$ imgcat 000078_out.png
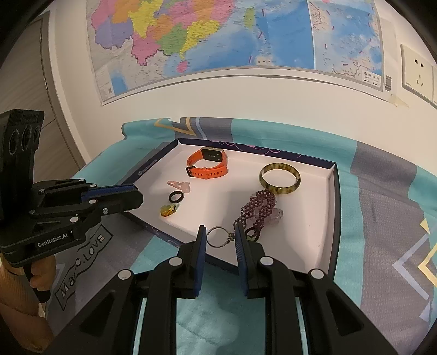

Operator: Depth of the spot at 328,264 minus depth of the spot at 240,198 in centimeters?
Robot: -10
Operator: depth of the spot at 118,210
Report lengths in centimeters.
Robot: 13
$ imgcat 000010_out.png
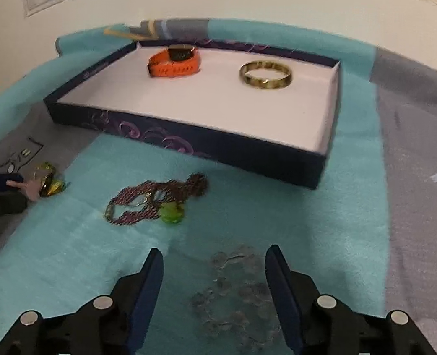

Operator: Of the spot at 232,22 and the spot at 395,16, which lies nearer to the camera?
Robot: spot at 395,16
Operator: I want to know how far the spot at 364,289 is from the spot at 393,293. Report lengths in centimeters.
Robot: 2
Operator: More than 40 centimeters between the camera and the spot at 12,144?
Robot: No.
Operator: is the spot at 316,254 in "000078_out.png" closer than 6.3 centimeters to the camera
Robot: No.
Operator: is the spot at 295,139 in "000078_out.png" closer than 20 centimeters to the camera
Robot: No.
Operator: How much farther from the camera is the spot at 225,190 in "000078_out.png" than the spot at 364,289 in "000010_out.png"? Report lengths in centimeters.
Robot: 12
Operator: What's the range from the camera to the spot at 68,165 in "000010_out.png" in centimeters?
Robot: 20
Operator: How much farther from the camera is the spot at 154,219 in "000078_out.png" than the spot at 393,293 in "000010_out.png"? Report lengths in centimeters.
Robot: 11
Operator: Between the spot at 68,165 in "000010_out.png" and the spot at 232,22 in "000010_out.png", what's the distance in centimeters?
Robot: 31
